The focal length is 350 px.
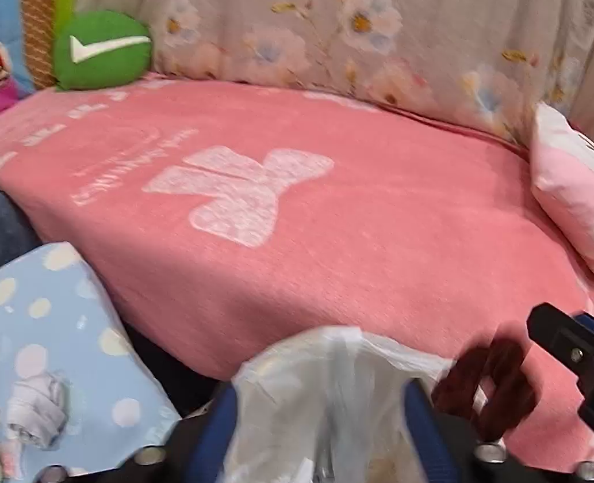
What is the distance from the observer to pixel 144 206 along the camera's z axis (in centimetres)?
44.6

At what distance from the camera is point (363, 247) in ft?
1.405

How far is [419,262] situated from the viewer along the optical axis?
0.415m

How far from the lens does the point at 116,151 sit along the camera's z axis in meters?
0.585

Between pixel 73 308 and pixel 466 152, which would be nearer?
pixel 73 308

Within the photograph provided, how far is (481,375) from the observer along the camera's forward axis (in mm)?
188

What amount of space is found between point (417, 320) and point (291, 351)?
134 mm

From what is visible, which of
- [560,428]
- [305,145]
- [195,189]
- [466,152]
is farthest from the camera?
[466,152]

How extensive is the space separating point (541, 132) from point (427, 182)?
30.0 cm

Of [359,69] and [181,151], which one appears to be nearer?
[181,151]

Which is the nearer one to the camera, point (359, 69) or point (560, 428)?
point (560, 428)

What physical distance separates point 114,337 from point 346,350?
0.249 metres

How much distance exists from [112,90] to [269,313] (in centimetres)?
93.2

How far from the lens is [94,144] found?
609 millimetres

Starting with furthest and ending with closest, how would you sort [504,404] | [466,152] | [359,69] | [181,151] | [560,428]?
[359,69] > [466,152] > [181,151] > [560,428] > [504,404]

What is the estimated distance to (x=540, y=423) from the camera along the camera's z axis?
29.5 centimetres

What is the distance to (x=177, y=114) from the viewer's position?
0.743 m

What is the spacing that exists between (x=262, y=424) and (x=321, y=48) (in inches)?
34.18

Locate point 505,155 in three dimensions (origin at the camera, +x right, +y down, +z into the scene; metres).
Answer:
(0.499, -0.226, 0.739)

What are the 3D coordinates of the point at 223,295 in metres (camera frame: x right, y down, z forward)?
(-0.085, 0.061, 0.399)

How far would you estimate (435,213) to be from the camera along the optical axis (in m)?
0.503

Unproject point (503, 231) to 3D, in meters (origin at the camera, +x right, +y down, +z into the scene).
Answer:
(0.317, -0.024, 0.481)

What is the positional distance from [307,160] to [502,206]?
1.145 ft
